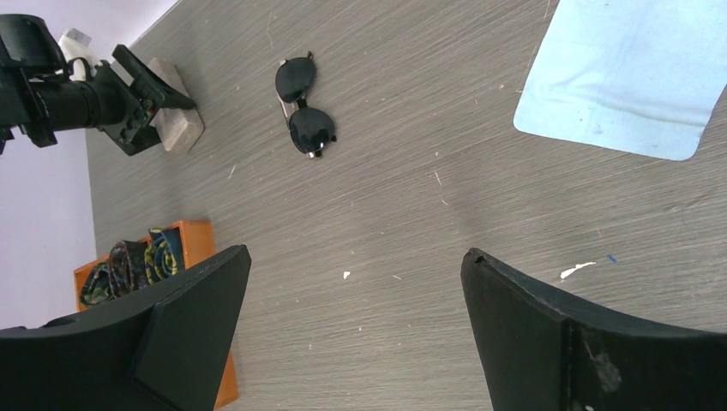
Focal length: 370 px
With respect to the gripper tips, the lateral displacement of the cloth at (627,79) is 221 mm right.
Compared with the fingertips, the white scratch at (568,271) sits off to the side by 183 mm right.
